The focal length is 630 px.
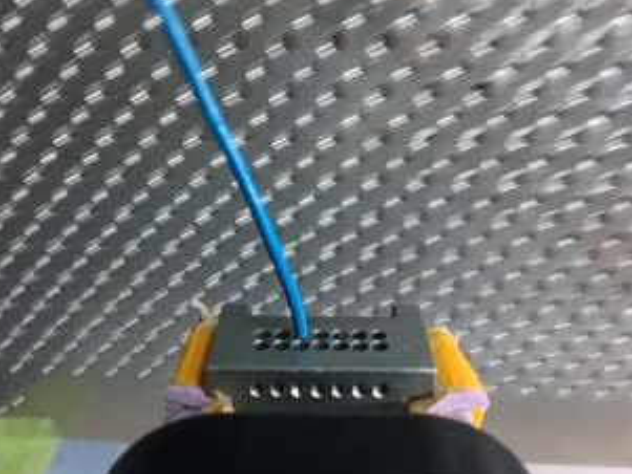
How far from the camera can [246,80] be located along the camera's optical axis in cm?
26.5

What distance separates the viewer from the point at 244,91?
0.27 meters

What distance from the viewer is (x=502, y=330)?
332 mm

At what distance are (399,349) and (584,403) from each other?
0.933 feet

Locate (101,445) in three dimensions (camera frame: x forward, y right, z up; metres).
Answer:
(0.440, -0.150, -0.146)

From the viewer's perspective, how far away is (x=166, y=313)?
1.128ft

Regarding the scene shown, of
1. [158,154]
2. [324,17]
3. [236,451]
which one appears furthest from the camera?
[158,154]

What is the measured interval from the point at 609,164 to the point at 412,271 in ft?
0.33

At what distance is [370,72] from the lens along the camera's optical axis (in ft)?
0.85

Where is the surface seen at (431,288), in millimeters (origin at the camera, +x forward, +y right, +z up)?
(318, 58, -26)

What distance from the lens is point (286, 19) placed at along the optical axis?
25.0cm

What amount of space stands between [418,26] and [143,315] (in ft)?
0.69

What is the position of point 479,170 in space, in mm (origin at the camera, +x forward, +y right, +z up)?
(279, 72, 29)

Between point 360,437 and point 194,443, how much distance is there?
0.070 feet

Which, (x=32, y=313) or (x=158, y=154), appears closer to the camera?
(x=158, y=154)

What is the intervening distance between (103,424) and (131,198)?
17.8cm

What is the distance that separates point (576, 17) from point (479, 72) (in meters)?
0.04

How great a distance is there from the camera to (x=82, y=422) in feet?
1.33

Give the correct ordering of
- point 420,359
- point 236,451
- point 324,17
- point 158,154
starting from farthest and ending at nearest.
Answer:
point 158,154, point 324,17, point 420,359, point 236,451

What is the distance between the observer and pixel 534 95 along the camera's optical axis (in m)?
0.26

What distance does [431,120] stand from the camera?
0.27 m

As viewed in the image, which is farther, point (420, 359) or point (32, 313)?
point (32, 313)

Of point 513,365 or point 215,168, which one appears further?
point 513,365
